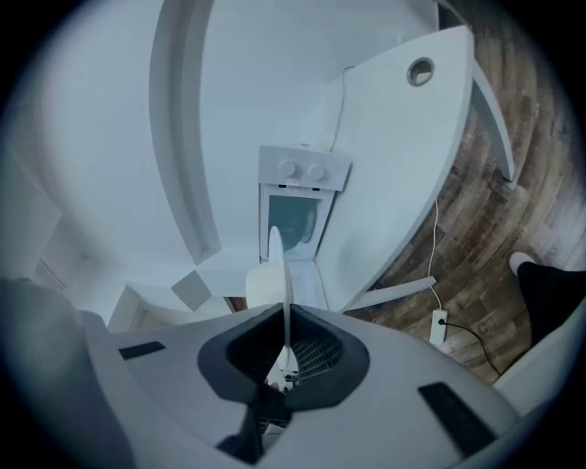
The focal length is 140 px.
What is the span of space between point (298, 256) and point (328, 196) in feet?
0.999

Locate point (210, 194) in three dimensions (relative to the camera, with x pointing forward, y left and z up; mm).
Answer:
(699, 469, 226)

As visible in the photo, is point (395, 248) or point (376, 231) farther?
point (376, 231)

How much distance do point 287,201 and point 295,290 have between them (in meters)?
0.335

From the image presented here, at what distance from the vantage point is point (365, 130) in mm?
284

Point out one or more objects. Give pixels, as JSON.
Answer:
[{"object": "power strip", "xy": [439, 327]}]

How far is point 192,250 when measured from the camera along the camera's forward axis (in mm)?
789

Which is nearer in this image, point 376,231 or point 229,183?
point 376,231

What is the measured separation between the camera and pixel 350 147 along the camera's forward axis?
361mm

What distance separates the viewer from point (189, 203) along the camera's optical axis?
709 mm

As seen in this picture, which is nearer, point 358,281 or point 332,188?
point 358,281

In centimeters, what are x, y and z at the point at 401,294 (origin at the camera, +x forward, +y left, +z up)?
(54.6, -53.3, -29.5)

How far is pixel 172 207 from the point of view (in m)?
0.562

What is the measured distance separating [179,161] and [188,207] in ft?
0.909

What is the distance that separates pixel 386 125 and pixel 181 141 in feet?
2.710

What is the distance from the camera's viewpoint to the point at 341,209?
16.67 inches

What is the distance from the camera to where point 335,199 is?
18.23 inches

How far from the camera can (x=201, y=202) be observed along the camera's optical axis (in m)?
0.722
